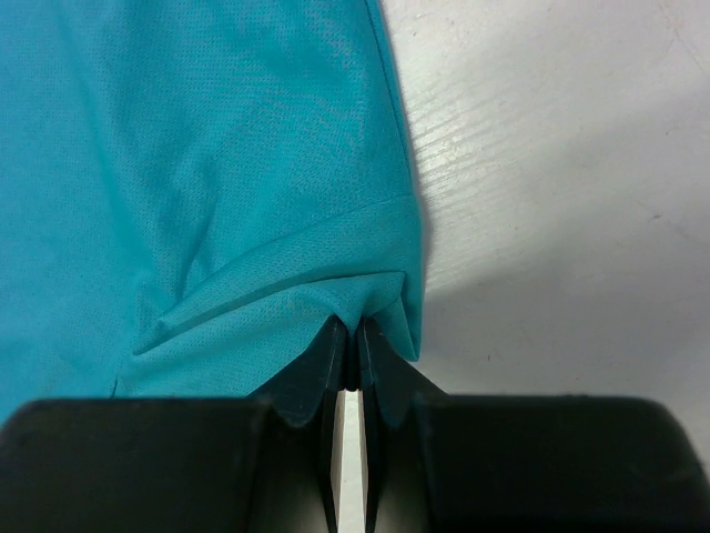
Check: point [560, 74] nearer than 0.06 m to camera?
no
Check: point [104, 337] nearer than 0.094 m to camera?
no
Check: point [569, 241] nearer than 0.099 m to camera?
no
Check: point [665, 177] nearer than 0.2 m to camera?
yes
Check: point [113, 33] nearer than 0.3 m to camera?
yes
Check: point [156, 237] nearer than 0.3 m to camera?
yes
